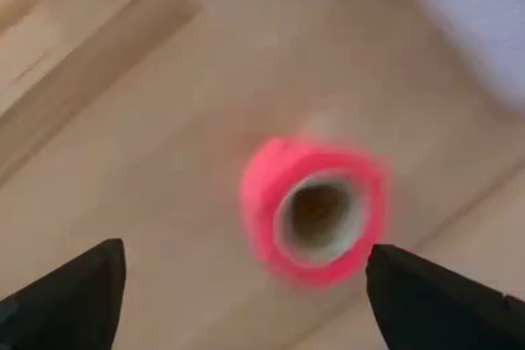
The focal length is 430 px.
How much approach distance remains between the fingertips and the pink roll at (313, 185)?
75 mm ahead.

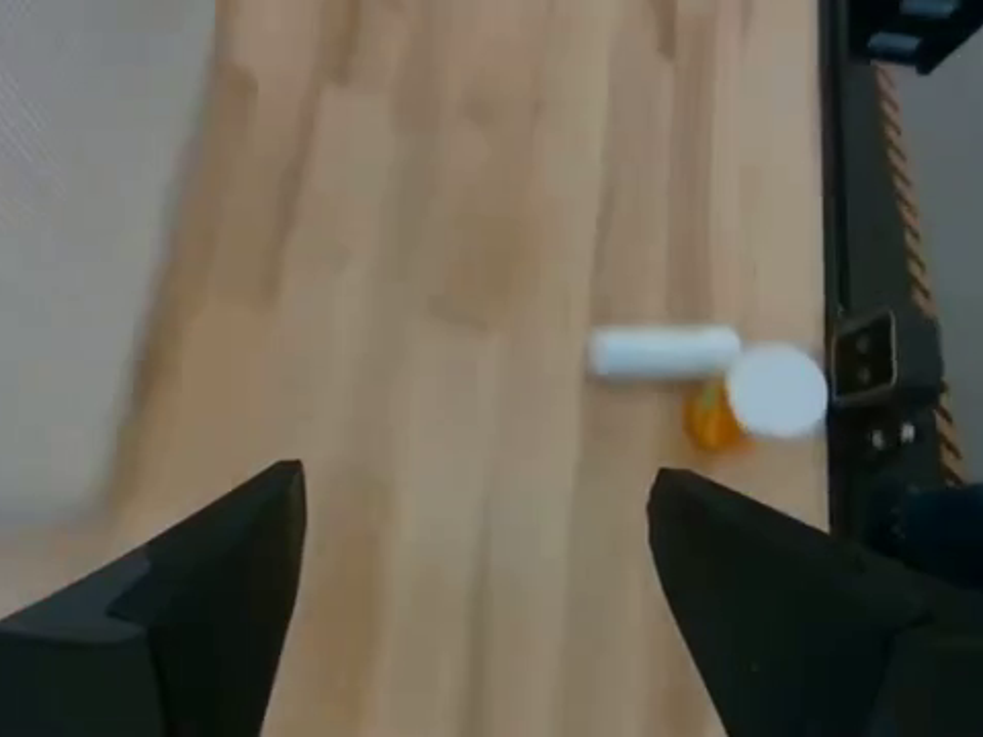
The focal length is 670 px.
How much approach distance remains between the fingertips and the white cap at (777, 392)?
183 mm ahead.

